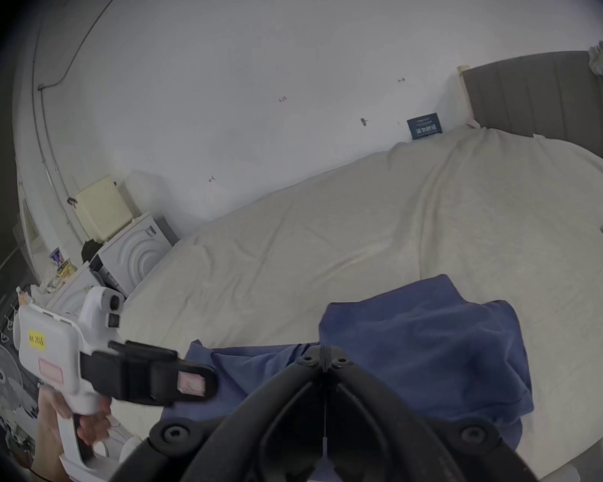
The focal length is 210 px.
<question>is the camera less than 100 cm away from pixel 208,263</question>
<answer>yes</answer>
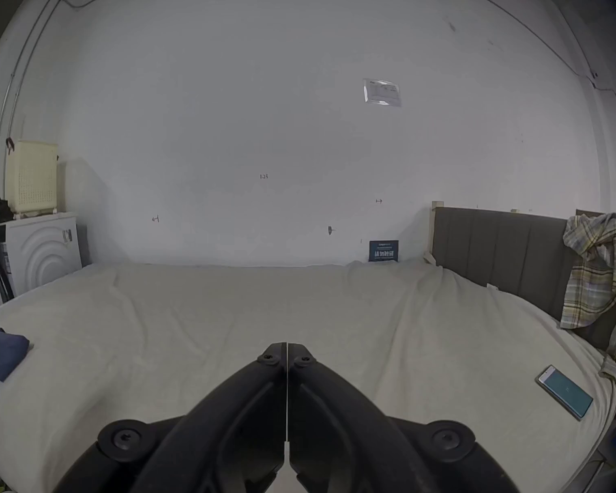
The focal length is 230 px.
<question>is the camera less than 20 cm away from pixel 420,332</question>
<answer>no</answer>
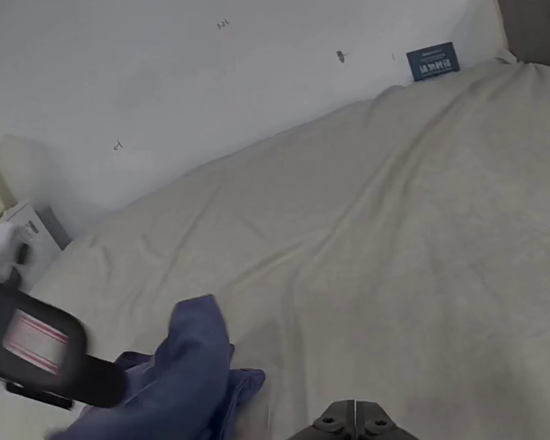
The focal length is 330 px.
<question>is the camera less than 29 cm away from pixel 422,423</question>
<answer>yes</answer>
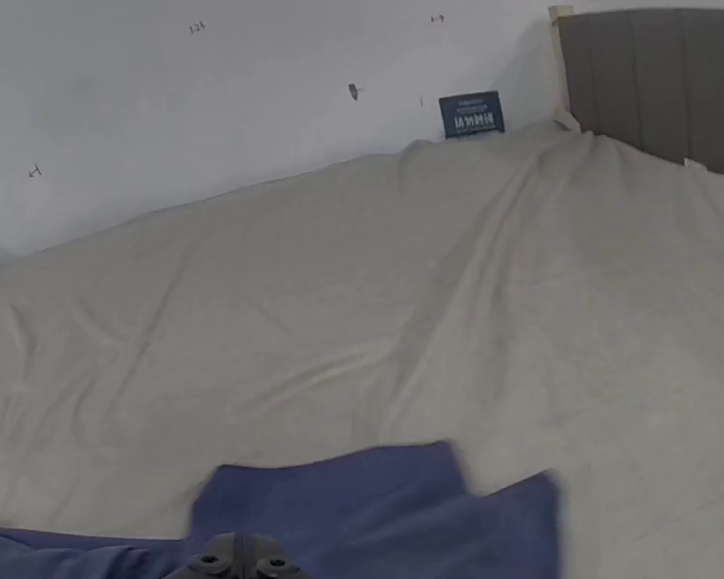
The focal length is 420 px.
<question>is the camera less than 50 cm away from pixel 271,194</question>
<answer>no</answer>
